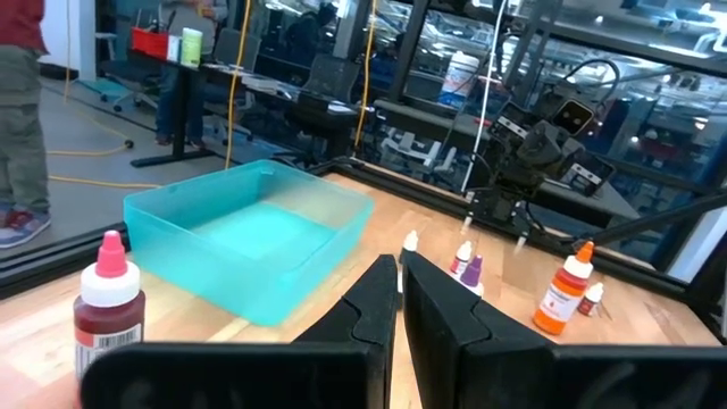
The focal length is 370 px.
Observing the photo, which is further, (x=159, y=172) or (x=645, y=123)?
(x=645, y=123)

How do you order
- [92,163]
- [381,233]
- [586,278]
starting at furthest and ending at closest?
1. [92,163]
2. [381,233]
3. [586,278]

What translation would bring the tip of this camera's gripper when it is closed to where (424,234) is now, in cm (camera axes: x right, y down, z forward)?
(8.8, 2.6, 51.9)

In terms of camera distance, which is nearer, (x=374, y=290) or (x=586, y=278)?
(x=374, y=290)

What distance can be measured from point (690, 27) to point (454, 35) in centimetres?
173.1

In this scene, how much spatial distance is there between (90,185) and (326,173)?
2106 millimetres

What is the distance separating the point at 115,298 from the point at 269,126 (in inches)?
152.12

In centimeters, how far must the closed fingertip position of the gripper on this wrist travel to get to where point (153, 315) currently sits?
28.4

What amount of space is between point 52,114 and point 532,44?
4.005m

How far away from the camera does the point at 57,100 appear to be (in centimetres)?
348.6

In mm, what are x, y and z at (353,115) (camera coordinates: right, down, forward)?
(-77, -551, 2191)

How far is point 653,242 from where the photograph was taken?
3238mm

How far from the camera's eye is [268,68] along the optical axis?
367.3 cm

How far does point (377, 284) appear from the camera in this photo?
8.5 centimetres

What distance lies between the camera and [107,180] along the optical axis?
2311mm

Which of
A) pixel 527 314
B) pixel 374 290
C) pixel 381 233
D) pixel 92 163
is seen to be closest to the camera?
pixel 374 290

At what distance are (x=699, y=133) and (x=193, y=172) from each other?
4.036 meters

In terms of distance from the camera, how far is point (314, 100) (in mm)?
2045

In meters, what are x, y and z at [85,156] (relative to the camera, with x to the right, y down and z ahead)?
(-1.962, -0.361, 2.540)

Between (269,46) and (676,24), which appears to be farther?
(269,46)

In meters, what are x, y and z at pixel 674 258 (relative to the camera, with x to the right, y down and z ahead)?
(2.621, 0.431, 3.100)

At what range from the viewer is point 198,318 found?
1.041ft

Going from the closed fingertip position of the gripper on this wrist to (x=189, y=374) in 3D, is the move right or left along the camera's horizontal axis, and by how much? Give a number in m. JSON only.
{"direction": "left", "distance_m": 0.027}

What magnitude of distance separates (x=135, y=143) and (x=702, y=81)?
4573 mm

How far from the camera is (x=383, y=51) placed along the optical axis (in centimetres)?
319.9

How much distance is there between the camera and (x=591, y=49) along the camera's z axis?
2964 millimetres

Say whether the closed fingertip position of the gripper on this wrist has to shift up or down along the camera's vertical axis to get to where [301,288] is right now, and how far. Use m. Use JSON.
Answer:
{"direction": "down", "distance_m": 0.058}
